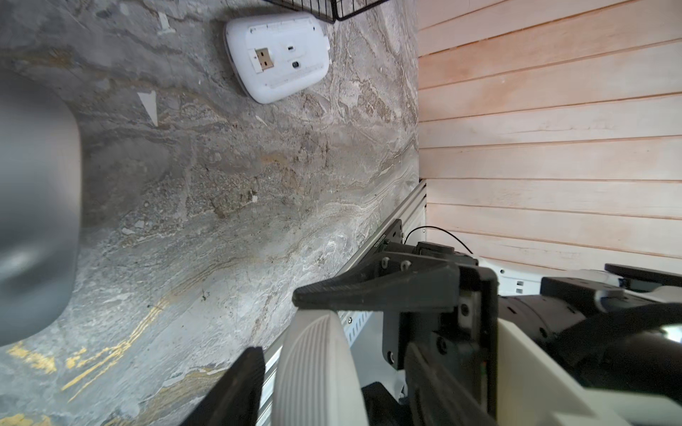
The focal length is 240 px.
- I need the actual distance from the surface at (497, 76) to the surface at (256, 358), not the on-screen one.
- Around 62.2cm, point to point.
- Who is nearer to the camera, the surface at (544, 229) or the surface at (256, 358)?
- It looks like the surface at (256, 358) is nearer.
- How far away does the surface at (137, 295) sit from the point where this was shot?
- Estimated at 15.2cm.
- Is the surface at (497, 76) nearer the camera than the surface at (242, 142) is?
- no
